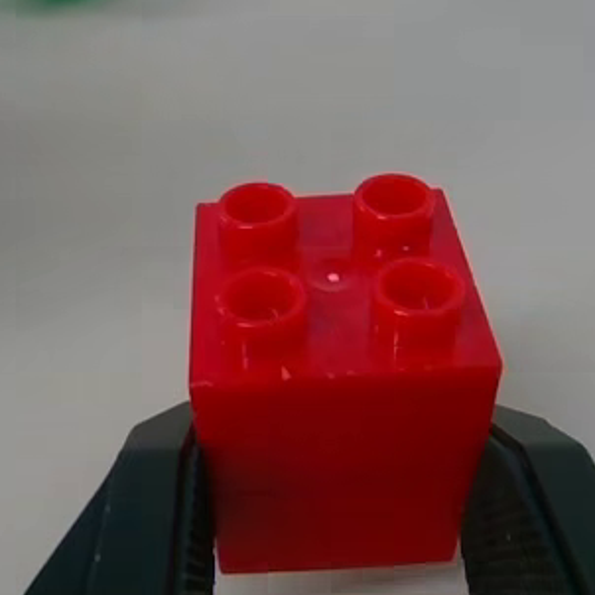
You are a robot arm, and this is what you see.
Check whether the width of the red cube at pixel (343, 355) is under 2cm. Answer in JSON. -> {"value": false}
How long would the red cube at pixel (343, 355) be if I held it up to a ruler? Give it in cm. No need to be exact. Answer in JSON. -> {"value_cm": 4}
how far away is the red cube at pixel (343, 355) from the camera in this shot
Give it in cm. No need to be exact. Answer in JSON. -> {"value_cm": 8}
